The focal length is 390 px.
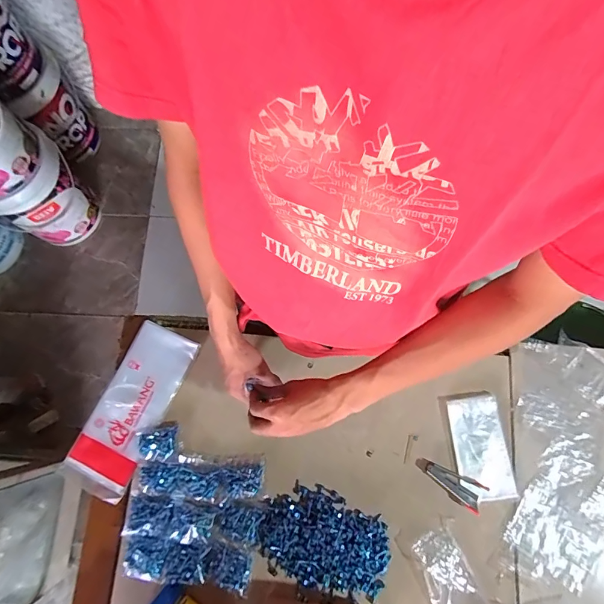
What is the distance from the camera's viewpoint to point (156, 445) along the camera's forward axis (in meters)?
0.62

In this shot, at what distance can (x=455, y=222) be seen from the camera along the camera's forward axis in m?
0.24

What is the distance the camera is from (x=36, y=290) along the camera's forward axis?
1552mm

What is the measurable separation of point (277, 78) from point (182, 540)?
2.048 feet

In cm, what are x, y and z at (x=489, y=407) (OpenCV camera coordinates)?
(29.9, 16.8, 62.6)

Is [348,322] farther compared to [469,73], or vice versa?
[348,322]

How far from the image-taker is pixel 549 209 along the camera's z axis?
0.749 ft

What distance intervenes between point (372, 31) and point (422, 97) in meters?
0.04

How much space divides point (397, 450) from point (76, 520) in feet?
3.84

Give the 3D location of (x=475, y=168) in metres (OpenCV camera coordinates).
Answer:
(0.091, -0.070, 0.207)

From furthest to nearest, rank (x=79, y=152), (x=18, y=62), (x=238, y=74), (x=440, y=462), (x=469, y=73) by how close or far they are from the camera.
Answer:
(x=79, y=152)
(x=18, y=62)
(x=440, y=462)
(x=238, y=74)
(x=469, y=73)

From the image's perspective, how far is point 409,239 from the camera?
0.916 ft

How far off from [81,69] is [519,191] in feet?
5.95

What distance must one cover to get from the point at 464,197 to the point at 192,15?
0.581 ft

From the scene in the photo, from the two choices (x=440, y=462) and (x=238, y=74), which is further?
(x=440, y=462)

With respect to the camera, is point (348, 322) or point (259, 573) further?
point (259, 573)

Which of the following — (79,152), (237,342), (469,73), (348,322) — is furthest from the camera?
(79,152)

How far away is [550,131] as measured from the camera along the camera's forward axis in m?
0.18

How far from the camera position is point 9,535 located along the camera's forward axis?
1030mm

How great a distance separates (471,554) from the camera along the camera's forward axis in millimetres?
588

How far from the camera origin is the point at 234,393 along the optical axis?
1.866ft

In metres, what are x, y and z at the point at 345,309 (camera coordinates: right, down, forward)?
(0.044, 0.008, 0.399)

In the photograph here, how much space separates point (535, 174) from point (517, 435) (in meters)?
0.56
